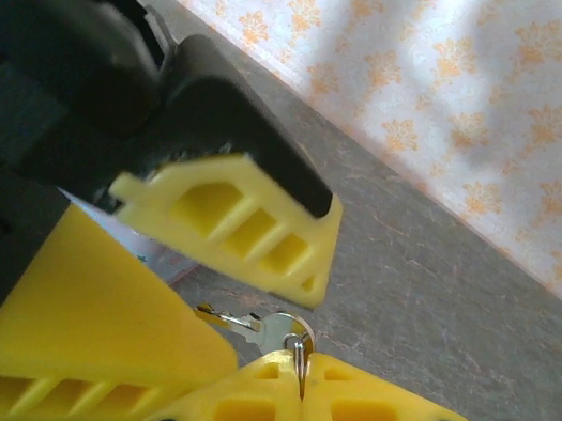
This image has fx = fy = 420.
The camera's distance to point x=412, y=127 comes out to 22.6 in.
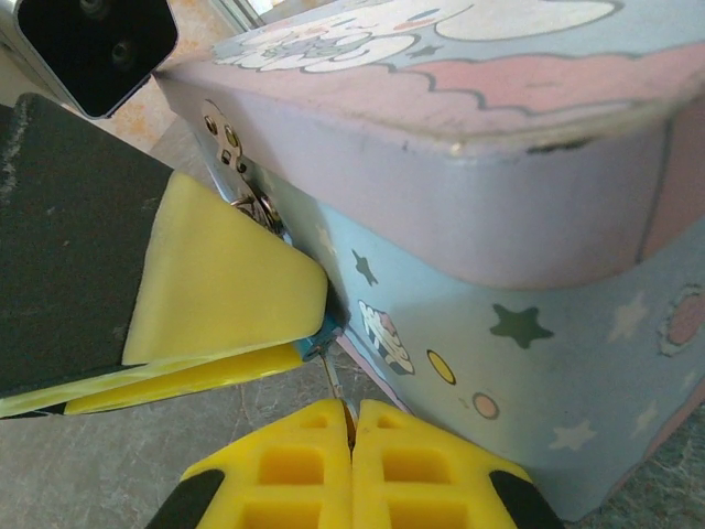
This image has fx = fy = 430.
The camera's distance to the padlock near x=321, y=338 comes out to 4.0 in.
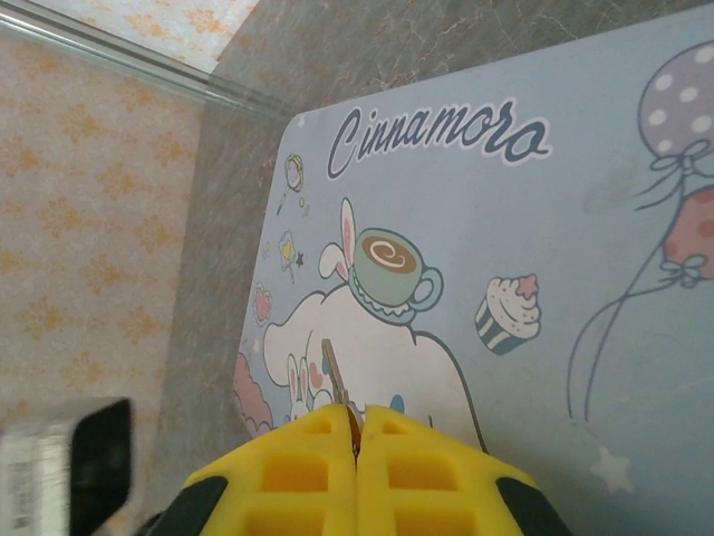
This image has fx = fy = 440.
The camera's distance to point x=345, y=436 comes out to 3.0 in.
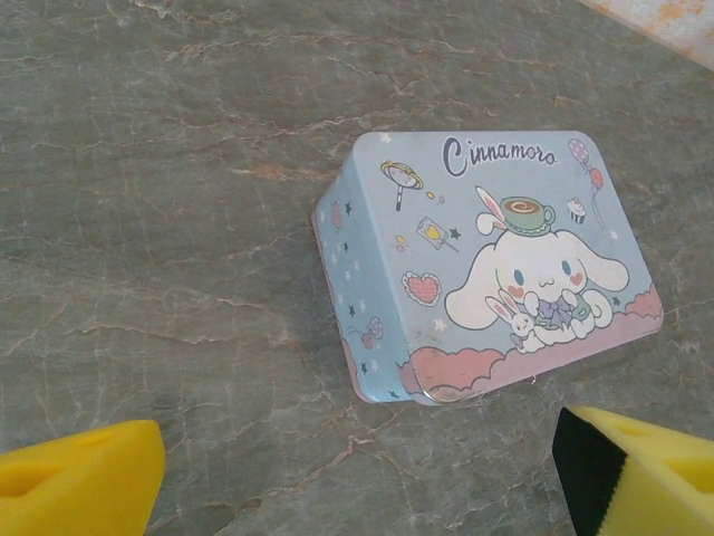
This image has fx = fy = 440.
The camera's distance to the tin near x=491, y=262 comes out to 8.4 in.
